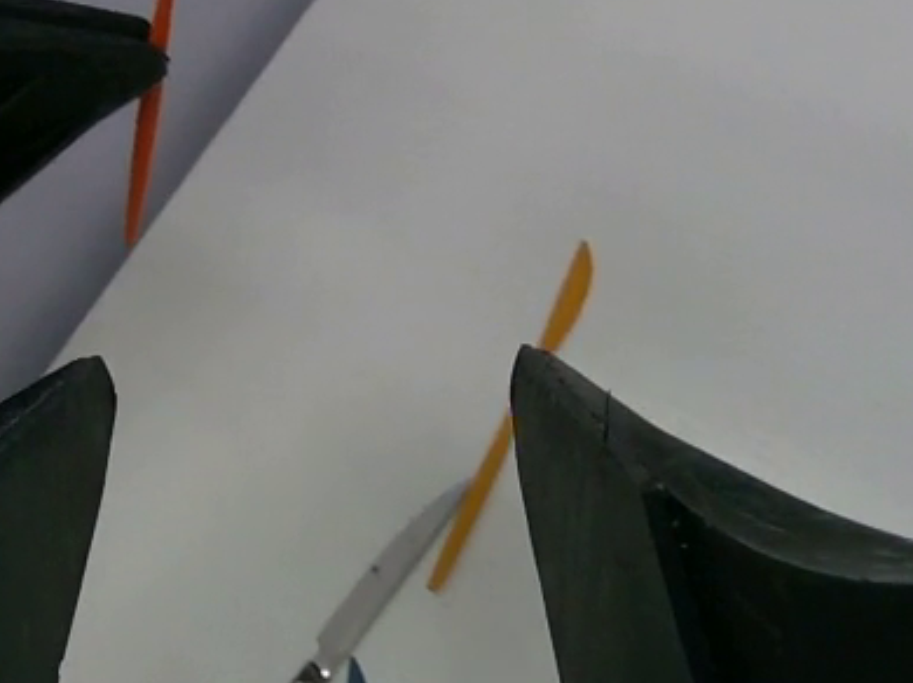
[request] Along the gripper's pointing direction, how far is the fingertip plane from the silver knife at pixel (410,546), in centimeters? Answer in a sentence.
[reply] In the gripper's forward direction, the gap from the tips to the silver knife at pixel (410,546) measures 9.9 cm.
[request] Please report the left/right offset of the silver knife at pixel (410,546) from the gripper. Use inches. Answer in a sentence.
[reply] The lateral move that lines the hand up with the silver knife at pixel (410,546) is 1.5 in right.
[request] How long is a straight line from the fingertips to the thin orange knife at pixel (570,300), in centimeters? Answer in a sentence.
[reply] The distance separating the thin orange knife at pixel (570,300) from the fingertips is 33.6 cm.
